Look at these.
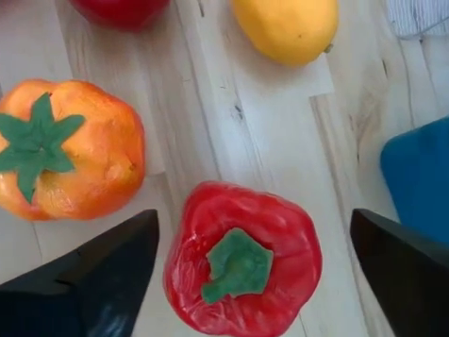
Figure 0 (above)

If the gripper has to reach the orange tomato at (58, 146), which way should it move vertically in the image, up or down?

up

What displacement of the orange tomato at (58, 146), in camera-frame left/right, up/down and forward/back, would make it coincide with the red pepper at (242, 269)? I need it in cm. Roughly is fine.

8 centimetres to the right, 5 centimetres down, 1 centimetre back

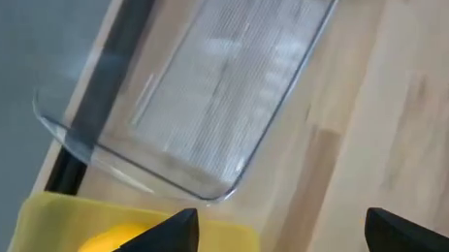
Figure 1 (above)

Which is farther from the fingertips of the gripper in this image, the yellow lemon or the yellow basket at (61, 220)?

the yellow basket

